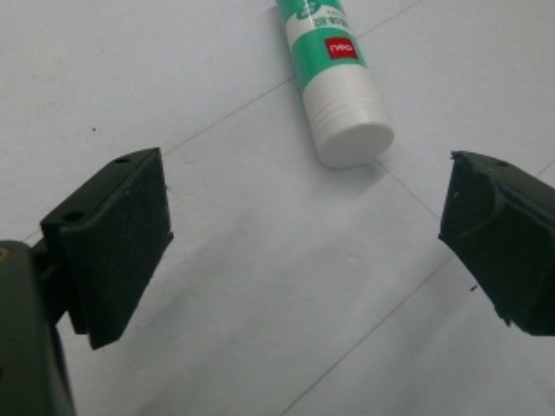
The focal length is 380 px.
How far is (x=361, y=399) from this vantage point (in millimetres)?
101

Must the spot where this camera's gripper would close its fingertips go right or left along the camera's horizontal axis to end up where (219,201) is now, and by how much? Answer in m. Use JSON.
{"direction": "left", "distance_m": 0.026}

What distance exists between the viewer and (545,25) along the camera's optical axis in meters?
0.167

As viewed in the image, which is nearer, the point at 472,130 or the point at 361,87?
the point at 361,87

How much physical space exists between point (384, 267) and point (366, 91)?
0.057 meters

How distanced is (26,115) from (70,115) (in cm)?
1.7

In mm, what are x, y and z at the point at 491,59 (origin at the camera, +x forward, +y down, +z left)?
(158, -63, -91)

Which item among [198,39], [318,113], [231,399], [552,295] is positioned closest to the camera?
[552,295]

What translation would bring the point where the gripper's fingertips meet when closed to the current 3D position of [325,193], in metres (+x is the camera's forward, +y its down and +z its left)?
(0.023, -0.001, -0.011)

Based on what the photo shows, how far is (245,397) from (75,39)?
0.531 feet

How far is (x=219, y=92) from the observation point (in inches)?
5.94

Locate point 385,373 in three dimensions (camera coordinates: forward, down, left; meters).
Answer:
(0.104, 0.046, -0.030)

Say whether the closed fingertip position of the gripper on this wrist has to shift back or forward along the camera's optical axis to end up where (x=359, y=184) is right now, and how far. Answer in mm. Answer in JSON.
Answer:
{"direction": "forward", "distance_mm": 24}

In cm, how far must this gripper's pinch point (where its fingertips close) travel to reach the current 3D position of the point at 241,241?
2.8

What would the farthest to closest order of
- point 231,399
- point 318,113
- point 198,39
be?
1. point 198,39
2. point 318,113
3. point 231,399

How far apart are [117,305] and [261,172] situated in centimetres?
7.1

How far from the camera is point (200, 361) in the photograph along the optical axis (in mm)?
106

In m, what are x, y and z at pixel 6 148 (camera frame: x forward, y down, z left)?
(0.140, -0.022, 0.101)

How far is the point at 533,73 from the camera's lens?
154 mm

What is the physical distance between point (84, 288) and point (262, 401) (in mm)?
58

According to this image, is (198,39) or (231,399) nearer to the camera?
(231,399)

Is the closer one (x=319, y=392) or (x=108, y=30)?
(x=319, y=392)

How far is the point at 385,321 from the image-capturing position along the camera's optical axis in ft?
0.362

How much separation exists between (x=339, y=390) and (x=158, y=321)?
5.5 cm

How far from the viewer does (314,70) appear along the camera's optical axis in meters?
0.128

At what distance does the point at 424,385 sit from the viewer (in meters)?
0.103

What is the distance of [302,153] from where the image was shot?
0.138 meters
